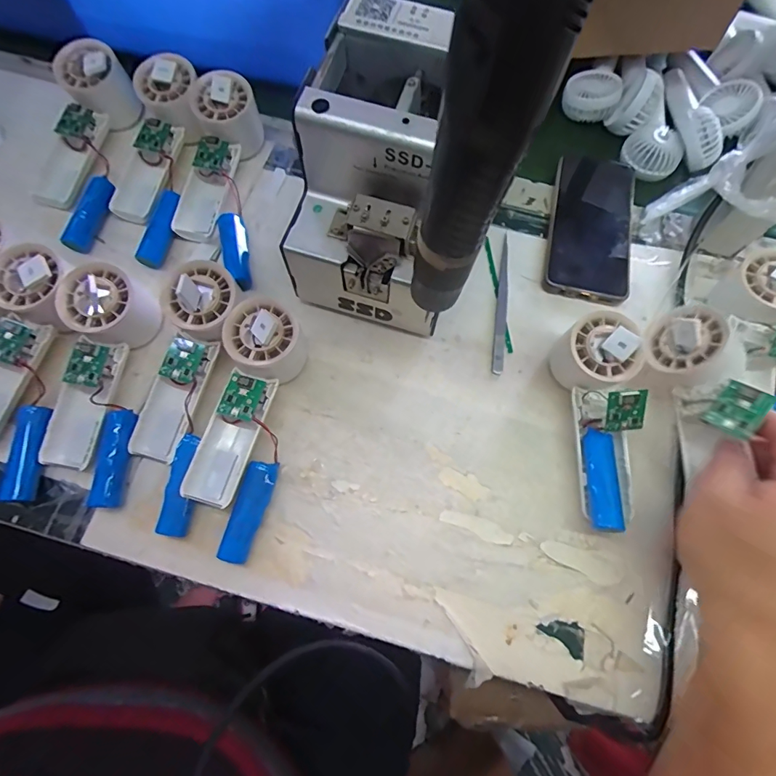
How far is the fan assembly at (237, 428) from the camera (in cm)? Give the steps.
Edge pixels: (284, 307), (217, 557)
Actual size across the line of sight ≈ 19.6 cm
Size in pixels = √((284 - 217)² + (557 - 307)²) = 259 px
Focal length ≈ 420 px
Distance from the camera = focal length · actual size / size in pixels = 420 · 19.6 / 259 = 31.8 cm
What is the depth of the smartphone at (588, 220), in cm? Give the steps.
Edge pixels: (597, 159), (582, 299)
Actual size across the line of sight ≈ 13.6 cm
Size in pixels = √((597 - 582)² + (299 - 159)²) = 141 px
Distance from the camera = focal length · actual size / size in pixels = 420 · 13.6 / 141 = 40.5 cm
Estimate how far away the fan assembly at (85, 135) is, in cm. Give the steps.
Edge pixels: (105, 43), (77, 252)
Actual size across the line of sight ≈ 20.6 cm
Size in pixels = √((105 - 77)² + (252 - 43)²) = 211 px
Distance from the camera = focal length · actual size / size in pixels = 420 · 20.6 / 211 = 41.0 cm
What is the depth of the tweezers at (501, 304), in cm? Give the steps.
Edge pixels: (507, 236), (496, 374)
Actual size across the line of sight ≈ 12.8 cm
Size in pixels = √((507 - 496)² + (374 - 236)²) = 138 px
Distance from the camera = focal length · actual size / size in pixels = 420 · 12.8 / 138 = 39.0 cm
